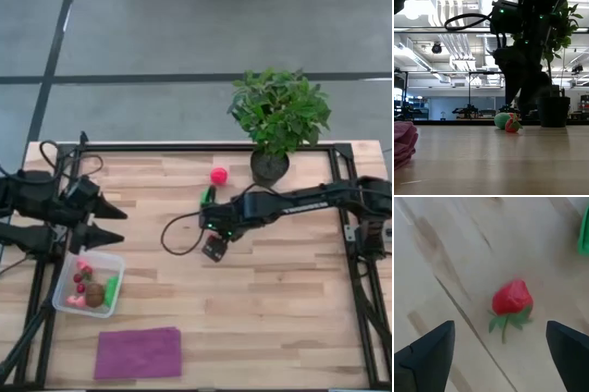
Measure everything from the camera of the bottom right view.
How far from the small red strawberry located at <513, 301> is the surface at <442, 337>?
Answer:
2.7 in.
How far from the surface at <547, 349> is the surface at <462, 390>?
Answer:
3.4 in.
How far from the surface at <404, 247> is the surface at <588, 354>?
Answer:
6.6 in.
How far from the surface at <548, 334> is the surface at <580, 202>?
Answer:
4.7 in.
